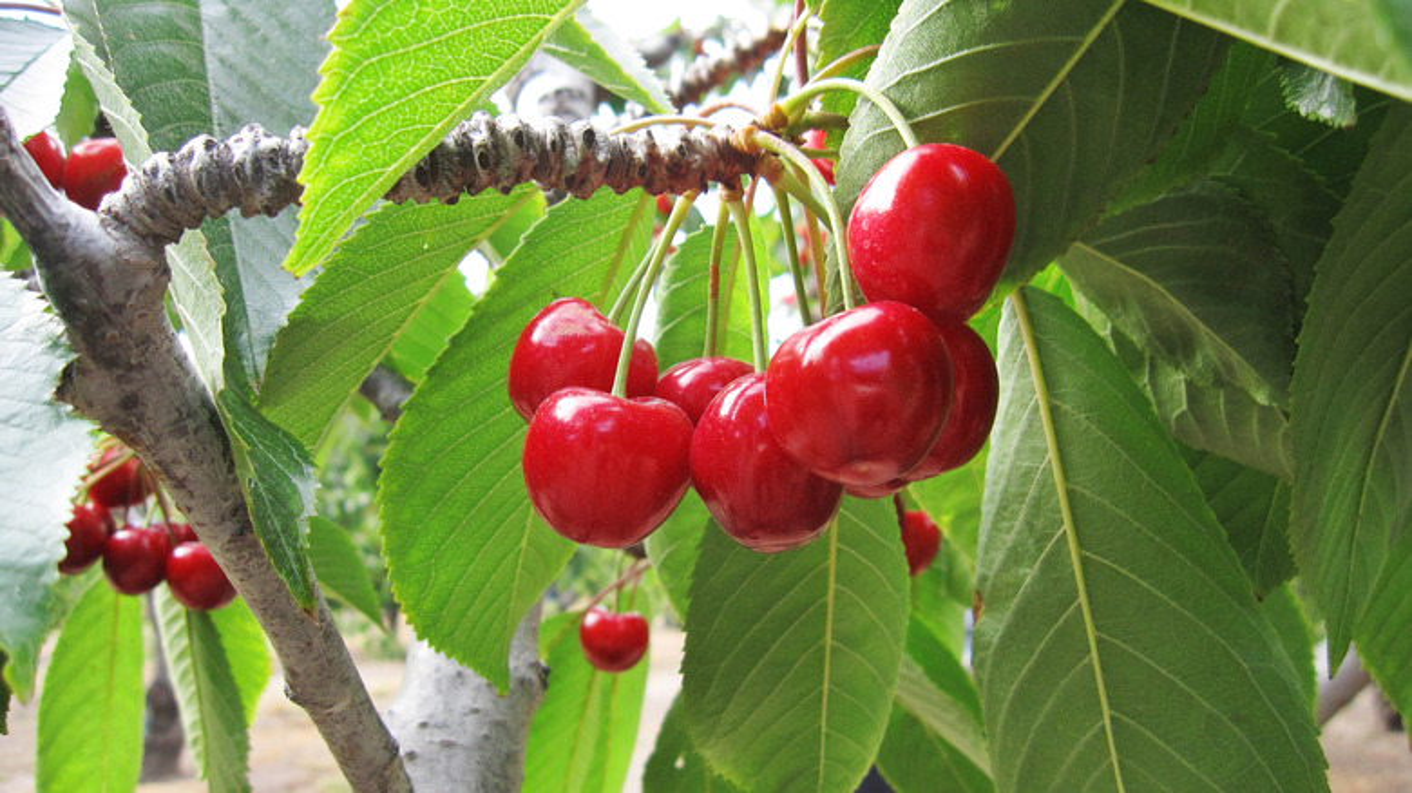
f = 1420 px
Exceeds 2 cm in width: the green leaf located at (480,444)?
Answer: yes
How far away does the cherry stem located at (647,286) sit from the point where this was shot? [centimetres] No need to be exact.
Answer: 22 cm or so.
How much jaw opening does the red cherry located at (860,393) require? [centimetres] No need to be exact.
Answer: Something like 2 cm.
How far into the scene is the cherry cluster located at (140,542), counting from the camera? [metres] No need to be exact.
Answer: Depth: 0.37 m.
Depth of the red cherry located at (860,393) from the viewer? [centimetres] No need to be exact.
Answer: It's roughly 17 cm from the lens.
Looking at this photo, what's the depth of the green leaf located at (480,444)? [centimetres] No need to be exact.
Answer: Approximately 26 cm.
